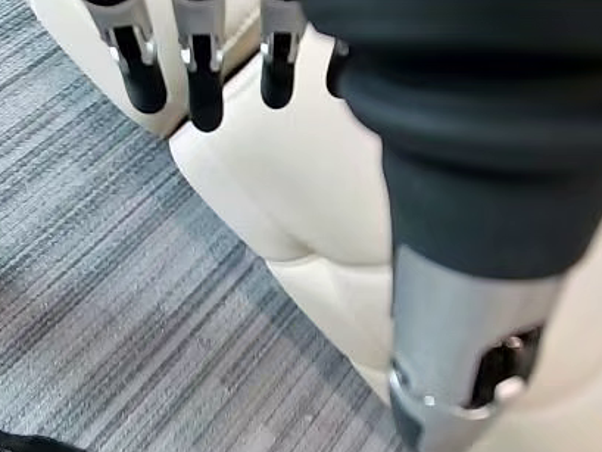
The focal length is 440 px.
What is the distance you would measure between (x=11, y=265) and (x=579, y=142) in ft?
2.02

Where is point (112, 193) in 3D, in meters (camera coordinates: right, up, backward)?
(-0.261, 0.045, -0.590)

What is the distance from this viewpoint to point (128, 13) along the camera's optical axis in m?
0.12

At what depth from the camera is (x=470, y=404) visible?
9.0cm

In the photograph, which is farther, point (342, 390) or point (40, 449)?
point (342, 390)

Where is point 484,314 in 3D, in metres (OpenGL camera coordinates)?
(0.029, -0.014, -0.075)

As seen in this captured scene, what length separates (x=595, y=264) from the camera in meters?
0.38

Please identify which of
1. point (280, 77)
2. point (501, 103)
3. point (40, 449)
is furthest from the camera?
point (40, 449)

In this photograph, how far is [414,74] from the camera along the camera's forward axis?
5.9cm

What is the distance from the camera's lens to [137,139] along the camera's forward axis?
0.61m

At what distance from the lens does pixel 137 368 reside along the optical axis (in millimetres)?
586

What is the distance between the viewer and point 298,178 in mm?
357

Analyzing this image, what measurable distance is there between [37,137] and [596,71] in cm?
64.1

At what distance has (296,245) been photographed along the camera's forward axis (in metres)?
0.46

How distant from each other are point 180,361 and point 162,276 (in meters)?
0.12

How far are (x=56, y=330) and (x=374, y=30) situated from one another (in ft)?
1.98

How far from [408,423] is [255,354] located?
0.59m

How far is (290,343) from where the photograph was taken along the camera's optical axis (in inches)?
27.29

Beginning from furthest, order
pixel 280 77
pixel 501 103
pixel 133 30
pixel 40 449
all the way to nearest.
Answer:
pixel 40 449 → pixel 280 77 → pixel 133 30 → pixel 501 103

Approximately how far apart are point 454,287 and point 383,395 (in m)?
0.65

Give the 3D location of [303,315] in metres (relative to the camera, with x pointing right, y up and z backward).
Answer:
(0.003, -0.137, -0.705)

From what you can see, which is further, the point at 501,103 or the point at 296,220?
the point at 296,220

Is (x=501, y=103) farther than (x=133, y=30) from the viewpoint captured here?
No
